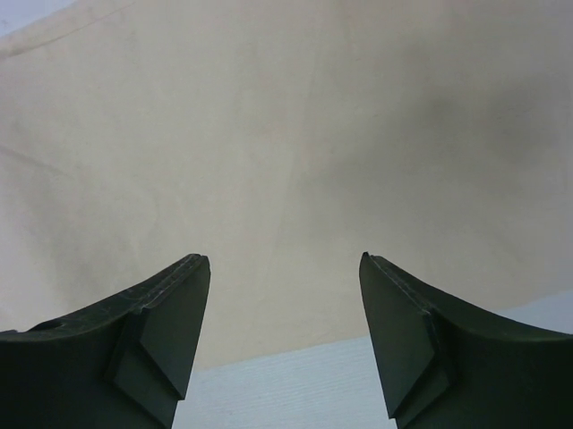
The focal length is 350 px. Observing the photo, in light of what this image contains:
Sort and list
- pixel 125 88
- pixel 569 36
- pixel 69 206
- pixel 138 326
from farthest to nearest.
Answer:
pixel 69 206 → pixel 125 88 → pixel 569 36 → pixel 138 326

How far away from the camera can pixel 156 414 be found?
92mm

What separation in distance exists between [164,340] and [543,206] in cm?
25.8

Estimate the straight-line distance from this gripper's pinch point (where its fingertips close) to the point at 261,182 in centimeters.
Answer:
12.2

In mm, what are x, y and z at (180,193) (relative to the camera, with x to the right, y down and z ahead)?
(-78, -16, 274)

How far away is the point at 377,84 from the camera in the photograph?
0.231m

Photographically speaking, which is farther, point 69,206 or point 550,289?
point 69,206

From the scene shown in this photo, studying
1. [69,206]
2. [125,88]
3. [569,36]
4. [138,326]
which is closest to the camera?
[138,326]

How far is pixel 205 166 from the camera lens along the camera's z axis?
26.5 centimetres

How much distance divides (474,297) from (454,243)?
48mm

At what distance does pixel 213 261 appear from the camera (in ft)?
0.952

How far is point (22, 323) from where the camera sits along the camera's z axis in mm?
337

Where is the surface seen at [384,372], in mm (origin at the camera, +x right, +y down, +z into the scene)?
(34, 53, 117)

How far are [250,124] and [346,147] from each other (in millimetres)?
69

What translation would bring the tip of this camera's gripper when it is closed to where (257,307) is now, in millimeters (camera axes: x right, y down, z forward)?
(-18, 59, 149)

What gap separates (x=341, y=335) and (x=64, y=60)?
0.298 m

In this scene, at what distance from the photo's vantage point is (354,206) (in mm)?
259

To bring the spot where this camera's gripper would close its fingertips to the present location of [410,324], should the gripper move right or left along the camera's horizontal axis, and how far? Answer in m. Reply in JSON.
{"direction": "right", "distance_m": 0.037}

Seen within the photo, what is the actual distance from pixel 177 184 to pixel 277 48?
0.401 ft

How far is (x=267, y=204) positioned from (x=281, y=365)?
0.150m

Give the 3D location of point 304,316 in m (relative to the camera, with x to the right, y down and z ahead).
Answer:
(0.019, 0.085, 0.295)

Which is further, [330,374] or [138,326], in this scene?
[330,374]

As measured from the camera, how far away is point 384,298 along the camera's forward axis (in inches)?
4.55

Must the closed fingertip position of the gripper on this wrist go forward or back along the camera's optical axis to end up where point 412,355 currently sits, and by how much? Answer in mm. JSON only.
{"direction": "back", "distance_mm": 58}

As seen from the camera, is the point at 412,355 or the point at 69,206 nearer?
the point at 412,355

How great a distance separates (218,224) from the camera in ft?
0.914

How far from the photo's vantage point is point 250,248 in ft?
0.924
